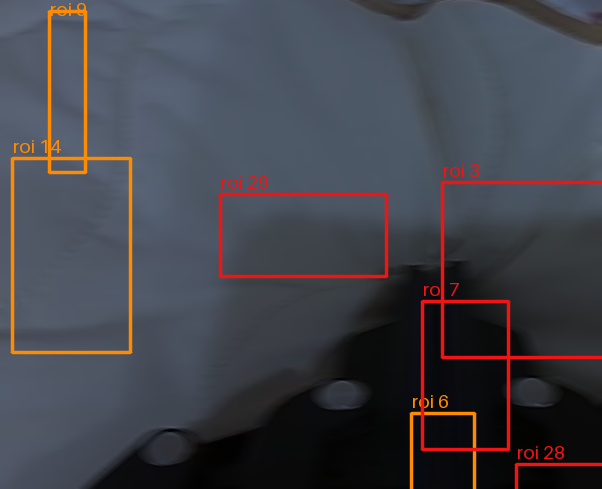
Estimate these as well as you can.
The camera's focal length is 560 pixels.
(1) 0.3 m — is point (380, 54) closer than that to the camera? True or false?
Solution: true
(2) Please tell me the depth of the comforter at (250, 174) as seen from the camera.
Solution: From where the picture was taken, the comforter at (250, 174) is about 0.130 m away.
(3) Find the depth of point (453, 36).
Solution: From where the picture was taken, point (453, 36) is about 0.131 m away.
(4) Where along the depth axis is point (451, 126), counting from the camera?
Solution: The camera sees point (451, 126) at a depth of 0.130 m.
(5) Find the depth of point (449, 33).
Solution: From the lens, point (449, 33) is about 0.132 m away.
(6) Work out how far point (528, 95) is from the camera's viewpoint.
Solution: The image puts point (528, 95) at a depth of 0.122 m.
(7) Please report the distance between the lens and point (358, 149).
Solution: In camera coordinates, point (358, 149) has a depth of 0.131 m.
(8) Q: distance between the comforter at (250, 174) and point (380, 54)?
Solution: Straight-line distance, the comforter at (250, 174) to point (380, 54): 0.047 m.
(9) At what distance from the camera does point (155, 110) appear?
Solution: The depth at point (155, 110) is 0.138 m.
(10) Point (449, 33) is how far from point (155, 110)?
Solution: The Euclidean distance from point (155, 110) to point (449, 33) measures 0.078 m.
